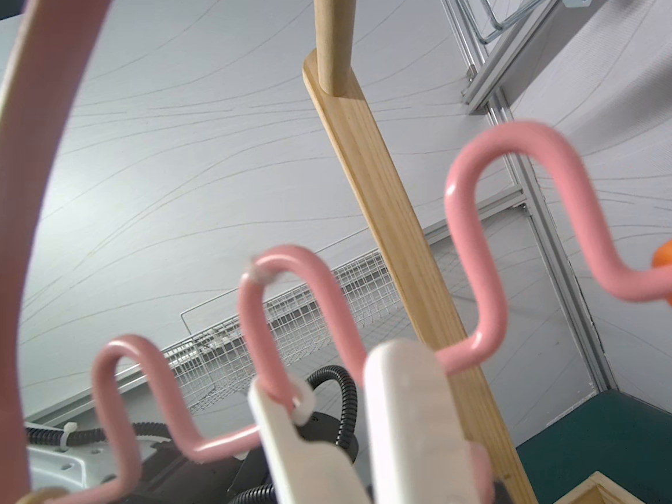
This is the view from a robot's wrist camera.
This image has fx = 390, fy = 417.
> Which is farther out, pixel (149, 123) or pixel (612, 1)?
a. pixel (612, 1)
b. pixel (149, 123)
b.
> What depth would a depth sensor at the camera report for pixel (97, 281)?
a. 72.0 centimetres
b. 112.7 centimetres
a.
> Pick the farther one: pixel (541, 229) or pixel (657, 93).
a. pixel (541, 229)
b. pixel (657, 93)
a.
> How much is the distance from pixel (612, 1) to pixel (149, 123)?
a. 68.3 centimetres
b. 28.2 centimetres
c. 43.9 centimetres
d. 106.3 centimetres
a.
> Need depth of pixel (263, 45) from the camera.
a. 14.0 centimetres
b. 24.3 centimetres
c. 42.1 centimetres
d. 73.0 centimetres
d.
